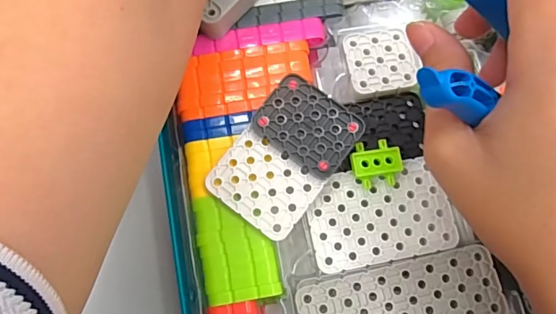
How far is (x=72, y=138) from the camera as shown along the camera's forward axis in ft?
0.433

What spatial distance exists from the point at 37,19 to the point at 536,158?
0.156 meters

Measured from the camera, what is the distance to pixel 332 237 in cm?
24.3

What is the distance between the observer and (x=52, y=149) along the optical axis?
127mm

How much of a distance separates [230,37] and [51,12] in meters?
0.133

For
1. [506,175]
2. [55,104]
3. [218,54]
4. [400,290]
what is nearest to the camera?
[55,104]

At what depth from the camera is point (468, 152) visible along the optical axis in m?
0.163

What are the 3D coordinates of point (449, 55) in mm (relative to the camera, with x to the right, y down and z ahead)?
(69, -41, 186)

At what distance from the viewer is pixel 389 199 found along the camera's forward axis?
248 millimetres

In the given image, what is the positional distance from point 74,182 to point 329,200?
0.474 ft

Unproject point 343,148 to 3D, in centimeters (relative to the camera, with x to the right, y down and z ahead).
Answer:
(3.3, -0.4, 23.5)

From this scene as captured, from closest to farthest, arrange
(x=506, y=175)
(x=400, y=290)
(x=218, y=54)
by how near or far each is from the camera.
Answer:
(x=506, y=175), (x=400, y=290), (x=218, y=54)

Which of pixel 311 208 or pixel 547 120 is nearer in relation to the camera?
pixel 547 120

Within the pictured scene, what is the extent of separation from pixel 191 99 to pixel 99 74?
11.3 centimetres

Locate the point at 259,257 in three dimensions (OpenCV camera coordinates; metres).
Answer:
(-0.009, 0.051, 0.236)

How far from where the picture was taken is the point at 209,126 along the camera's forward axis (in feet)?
0.820

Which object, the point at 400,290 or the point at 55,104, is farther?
the point at 400,290

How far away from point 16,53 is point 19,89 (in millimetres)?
12

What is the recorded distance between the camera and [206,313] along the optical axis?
0.751ft

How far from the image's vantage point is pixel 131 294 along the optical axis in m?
0.268

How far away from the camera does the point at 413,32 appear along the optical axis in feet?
0.642

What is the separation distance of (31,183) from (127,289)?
16.3 cm

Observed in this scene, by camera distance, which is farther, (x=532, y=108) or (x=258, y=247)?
(x=258, y=247)
